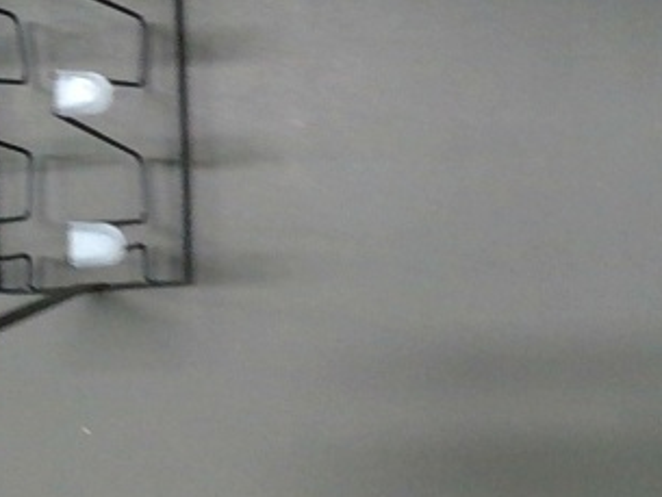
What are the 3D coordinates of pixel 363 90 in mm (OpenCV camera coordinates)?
(21, -101, 539)

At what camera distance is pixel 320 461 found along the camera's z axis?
1.846ft

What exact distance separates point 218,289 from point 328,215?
0.088 metres

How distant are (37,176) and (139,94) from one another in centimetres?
8.7

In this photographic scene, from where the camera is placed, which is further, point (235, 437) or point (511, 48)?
point (235, 437)

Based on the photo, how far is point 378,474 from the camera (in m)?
0.561

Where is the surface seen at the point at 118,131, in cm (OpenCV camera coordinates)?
(-13.8, -7.6, 55.2)

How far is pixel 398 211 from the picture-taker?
544 mm

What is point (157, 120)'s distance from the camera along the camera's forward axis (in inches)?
21.62

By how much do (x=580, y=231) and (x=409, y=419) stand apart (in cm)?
16.7

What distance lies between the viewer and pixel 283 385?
0.560 m

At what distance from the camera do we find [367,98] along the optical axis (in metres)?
0.539

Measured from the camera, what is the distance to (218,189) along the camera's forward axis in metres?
0.551

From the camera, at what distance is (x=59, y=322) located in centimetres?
56.6

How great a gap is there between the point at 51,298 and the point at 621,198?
37.1cm

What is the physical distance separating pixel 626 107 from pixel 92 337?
379 millimetres

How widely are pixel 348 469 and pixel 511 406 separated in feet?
0.381

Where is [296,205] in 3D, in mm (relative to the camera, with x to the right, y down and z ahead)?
(-22, -28, 548)

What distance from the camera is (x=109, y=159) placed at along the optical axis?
1.817ft
